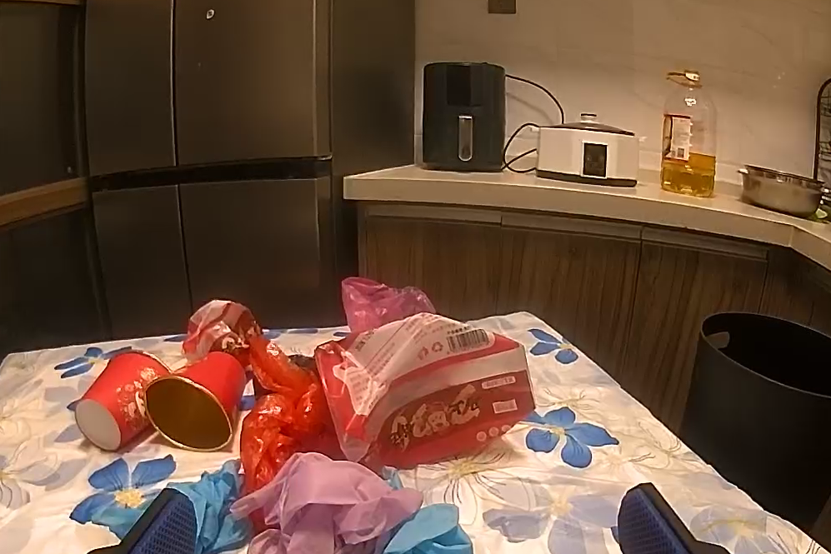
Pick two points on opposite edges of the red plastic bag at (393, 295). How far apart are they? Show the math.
True size ≈ 8.8 cm
Edges: (344, 306), (421, 289)
Size in pixels = √((421 − 344)² + (306 − 289)²) = 79 px
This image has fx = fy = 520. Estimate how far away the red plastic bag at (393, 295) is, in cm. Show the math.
Depth = focal length × true size ÷ size in pixels = 520 × 8.8 ÷ 79 = 57.9 cm
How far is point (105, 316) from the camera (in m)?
1.334
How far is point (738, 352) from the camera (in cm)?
55.5
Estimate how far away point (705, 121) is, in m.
1.089
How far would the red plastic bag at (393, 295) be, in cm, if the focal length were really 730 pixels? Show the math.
Depth = focal length × true size ÷ size in pixels = 730 × 8.8 ÷ 79 = 81.3 cm
